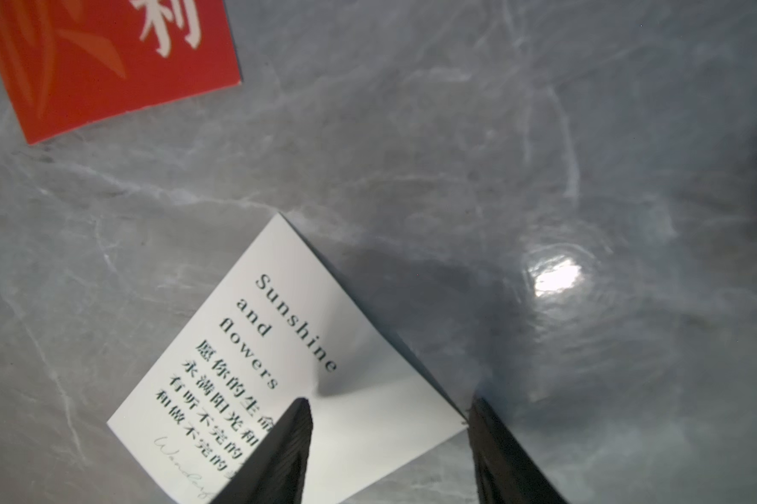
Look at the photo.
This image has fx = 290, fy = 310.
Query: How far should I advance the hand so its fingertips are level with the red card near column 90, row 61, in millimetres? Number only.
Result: 45
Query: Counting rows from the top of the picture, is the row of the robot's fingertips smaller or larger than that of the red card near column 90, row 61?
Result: larger
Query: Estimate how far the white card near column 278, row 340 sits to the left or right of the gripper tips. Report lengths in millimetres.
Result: left by 41
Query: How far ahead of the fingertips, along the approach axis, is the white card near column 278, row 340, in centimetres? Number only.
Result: 1.8
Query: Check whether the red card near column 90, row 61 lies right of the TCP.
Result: nope
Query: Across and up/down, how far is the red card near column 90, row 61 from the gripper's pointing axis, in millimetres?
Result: left by 97, up by 97
